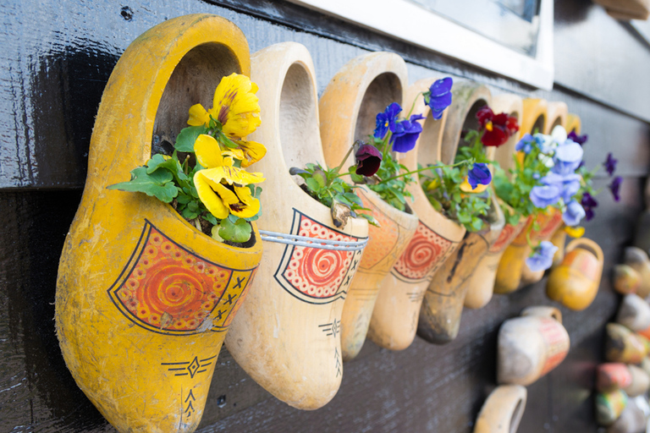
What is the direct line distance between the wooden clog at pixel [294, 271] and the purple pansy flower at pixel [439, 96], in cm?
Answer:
Around 22.8 centimeters.
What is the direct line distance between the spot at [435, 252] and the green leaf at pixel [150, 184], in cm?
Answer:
Around 34.7 centimeters.
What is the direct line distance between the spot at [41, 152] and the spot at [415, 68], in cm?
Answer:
Around 51.8 centimeters.
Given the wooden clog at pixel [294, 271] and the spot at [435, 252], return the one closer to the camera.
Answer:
The wooden clog at pixel [294, 271].
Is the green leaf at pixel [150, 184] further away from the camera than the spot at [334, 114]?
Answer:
No.
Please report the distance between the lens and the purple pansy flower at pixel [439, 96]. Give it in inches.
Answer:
Around 23.1 inches.
